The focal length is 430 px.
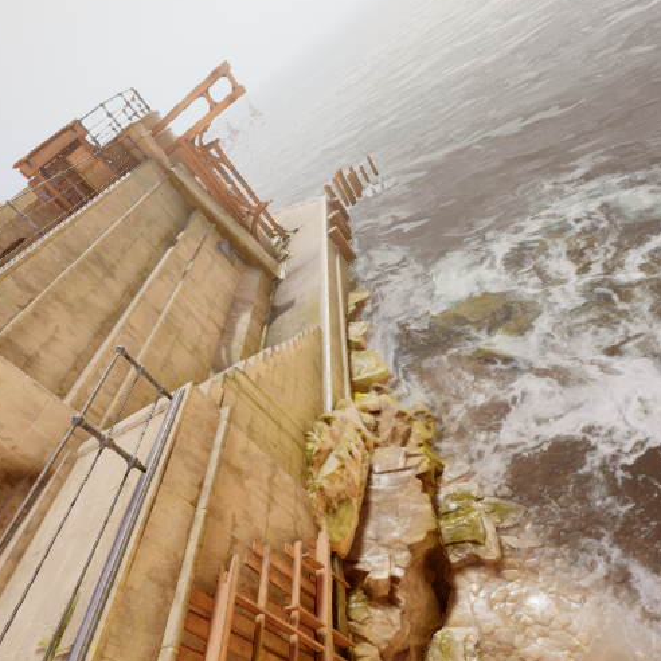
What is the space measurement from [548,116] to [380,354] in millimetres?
14380

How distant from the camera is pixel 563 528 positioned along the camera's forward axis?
6.81 m

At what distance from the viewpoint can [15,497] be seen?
5306 mm

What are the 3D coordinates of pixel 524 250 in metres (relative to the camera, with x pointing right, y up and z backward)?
(5.59, 2.30, -13.01)

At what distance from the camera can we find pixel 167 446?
4.72 meters

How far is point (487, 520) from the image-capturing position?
280 inches

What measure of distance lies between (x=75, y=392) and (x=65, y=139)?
947 cm

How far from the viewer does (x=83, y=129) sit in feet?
42.2

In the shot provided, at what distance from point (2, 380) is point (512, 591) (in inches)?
309

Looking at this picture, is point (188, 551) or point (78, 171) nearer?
point (188, 551)

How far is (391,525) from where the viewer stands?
22.9 ft

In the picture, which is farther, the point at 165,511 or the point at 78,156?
the point at 78,156

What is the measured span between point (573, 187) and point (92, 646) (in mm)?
16400

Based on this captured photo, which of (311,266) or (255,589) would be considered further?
(311,266)

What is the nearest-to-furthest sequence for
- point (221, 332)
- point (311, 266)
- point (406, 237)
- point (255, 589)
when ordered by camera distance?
point (255, 589) → point (221, 332) → point (311, 266) → point (406, 237)

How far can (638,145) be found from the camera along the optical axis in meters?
14.1

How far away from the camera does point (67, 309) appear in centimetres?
805

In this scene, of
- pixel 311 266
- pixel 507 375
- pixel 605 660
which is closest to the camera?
pixel 605 660

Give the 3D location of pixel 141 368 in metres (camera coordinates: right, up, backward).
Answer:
(-2.31, -0.47, -5.08)

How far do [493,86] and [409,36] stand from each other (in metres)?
46.8

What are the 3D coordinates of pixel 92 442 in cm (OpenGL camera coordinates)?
(-352, -165, -604)

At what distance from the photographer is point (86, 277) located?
8.90 metres

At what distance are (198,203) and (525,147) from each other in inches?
526
